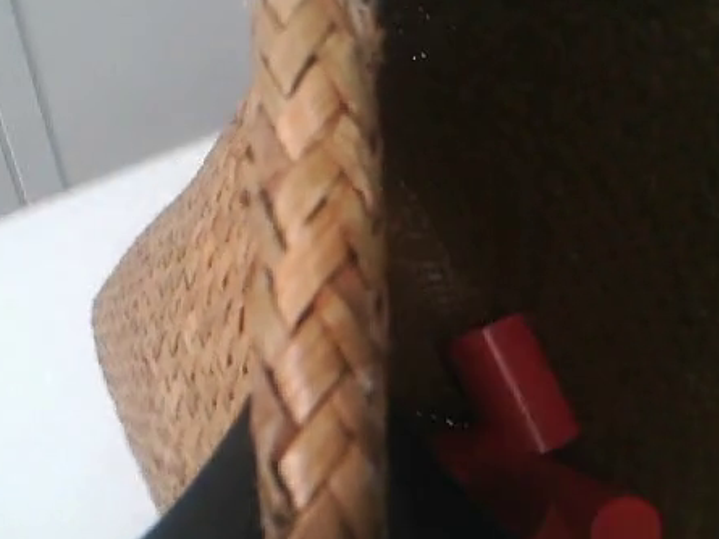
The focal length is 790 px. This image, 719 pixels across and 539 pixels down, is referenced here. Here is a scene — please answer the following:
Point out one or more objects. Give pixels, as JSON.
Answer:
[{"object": "straw basket", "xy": [299, 286]}]

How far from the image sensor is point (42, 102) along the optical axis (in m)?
0.652

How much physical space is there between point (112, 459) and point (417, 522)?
18.50 inches

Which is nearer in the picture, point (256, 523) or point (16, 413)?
point (256, 523)

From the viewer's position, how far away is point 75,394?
54.5cm

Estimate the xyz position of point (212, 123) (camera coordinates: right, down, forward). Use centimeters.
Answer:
(-14.5, -14.4, 77.2)

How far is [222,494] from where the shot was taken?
8.6cm

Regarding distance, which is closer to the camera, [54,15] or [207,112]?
[54,15]

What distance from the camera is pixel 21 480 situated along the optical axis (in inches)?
19.58

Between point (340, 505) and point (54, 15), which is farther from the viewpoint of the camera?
point (54, 15)

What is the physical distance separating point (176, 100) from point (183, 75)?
2.6cm

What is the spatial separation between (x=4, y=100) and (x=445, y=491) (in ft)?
2.098

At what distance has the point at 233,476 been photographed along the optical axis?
0.090 m

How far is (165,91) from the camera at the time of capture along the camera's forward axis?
2.360 ft

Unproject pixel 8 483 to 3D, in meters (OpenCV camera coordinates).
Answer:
(-0.220, 0.134, 0.496)

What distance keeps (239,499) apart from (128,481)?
44.7cm

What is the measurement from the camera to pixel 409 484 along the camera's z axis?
0.286ft

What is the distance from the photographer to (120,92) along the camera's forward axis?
0.691 m
